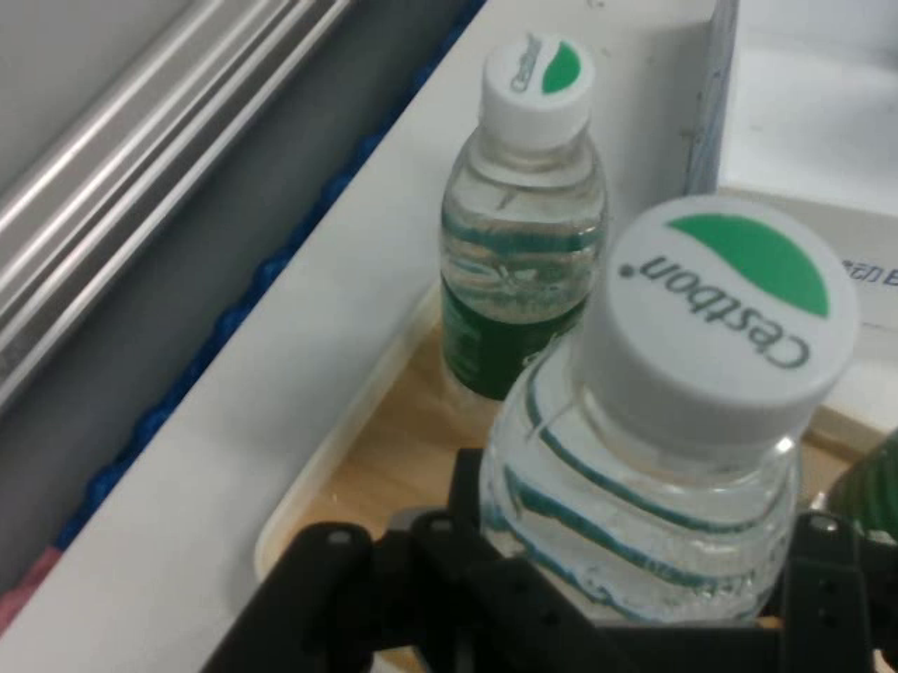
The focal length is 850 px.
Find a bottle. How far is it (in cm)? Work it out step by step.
Position in the image: (522, 232)
Edges: (442, 212), (604, 222)
Apparent size = √((604 − 442)² + (222 − 212)²) = 162 px
Physical size ≈ 5.3 cm
Distance from the camera = focal length × physical size ÷ apparent size = 850 × 5.3 ÷ 162 = 27.8 cm
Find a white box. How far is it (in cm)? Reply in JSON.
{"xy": [796, 133], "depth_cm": 46.5}
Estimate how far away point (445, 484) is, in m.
0.368
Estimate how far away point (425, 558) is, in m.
0.125
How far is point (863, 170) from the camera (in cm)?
45.3
